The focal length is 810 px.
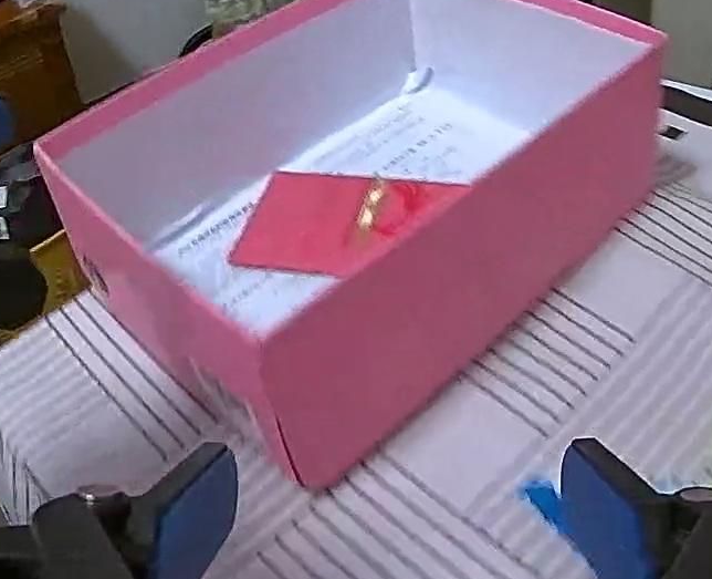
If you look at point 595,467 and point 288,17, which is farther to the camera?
point 288,17

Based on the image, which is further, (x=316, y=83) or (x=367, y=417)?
(x=316, y=83)

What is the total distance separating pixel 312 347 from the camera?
31.0 centimetres

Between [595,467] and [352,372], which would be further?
[352,372]

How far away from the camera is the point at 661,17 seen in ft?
3.69

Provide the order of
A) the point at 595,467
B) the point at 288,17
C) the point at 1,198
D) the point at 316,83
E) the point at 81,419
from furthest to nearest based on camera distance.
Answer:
the point at 1,198 → the point at 316,83 → the point at 288,17 → the point at 81,419 → the point at 595,467

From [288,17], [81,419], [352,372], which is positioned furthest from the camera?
[288,17]

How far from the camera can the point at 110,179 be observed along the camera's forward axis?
0.45 metres

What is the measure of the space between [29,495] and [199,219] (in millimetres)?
201

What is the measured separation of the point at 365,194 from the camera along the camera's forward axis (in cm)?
50.8

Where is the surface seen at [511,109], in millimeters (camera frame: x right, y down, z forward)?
(103, -120, 531)

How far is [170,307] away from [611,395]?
21.5 centimetres

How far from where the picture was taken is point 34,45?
4.024 ft

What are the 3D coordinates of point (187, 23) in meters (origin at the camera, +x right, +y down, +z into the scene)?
(-0.392, -0.607, 1.800)

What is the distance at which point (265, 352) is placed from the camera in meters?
0.29

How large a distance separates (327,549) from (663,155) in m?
0.36

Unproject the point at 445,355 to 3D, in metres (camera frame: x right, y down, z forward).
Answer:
(0.042, 0.031, 0.386)

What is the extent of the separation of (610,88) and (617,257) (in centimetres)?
10.9

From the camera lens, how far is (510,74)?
1.686 ft

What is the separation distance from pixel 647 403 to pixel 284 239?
22.8cm

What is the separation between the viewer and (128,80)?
5.852 feet

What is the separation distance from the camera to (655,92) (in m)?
0.42

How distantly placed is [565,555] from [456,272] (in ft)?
0.43
